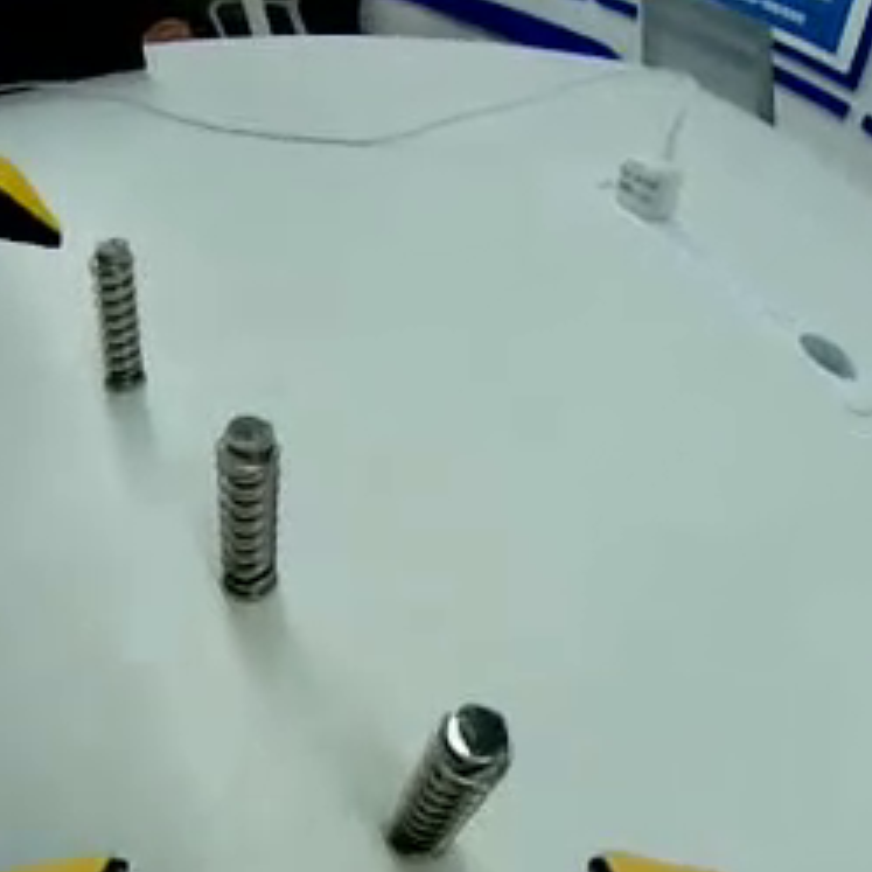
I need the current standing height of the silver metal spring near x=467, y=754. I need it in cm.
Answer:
The silver metal spring near x=467, y=754 stands 5.8 centimeters high.
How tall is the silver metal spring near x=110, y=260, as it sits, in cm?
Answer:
As it sits, the silver metal spring near x=110, y=260 is 5.5 centimeters tall.
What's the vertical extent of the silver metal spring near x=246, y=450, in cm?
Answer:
As it sits, the silver metal spring near x=246, y=450 is 5.6 centimeters tall.
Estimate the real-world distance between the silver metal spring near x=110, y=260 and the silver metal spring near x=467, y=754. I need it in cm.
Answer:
Between the silver metal spring near x=110, y=260 and the silver metal spring near x=467, y=754, the distance is 19.2 centimeters.
